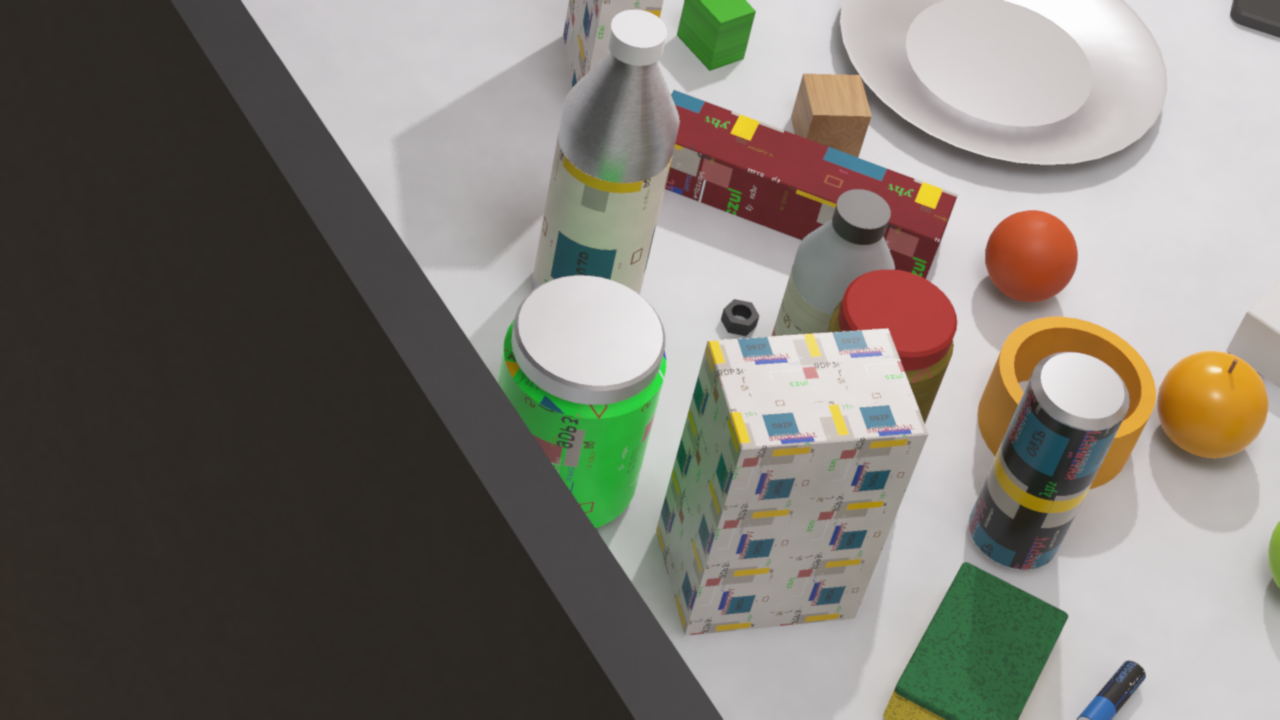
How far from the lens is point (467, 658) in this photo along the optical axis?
648mm

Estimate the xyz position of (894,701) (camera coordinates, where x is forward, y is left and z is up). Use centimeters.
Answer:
(118.8, -13.2, -17.7)

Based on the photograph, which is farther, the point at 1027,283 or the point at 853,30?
the point at 853,30

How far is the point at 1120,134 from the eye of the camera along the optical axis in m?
1.519

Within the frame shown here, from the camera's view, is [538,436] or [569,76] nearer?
[538,436]

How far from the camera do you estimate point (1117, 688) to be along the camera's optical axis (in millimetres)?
1223

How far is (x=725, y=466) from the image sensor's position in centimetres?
112.5

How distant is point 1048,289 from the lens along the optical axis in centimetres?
139.2

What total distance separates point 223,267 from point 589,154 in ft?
1.738

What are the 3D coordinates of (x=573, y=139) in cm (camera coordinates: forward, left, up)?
(125.0, 3.6, 12.1)

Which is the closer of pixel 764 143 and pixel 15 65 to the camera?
pixel 15 65

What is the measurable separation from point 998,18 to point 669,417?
0.454 m

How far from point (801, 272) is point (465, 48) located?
341mm

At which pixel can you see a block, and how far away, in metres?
[716,30], 1.494 metres

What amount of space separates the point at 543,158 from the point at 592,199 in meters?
0.177

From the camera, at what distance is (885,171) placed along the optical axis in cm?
142.0

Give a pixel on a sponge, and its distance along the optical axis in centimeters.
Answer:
[978, 653], 120.1 centimeters

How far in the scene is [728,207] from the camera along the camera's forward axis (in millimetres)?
1429

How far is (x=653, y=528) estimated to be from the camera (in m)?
1.262
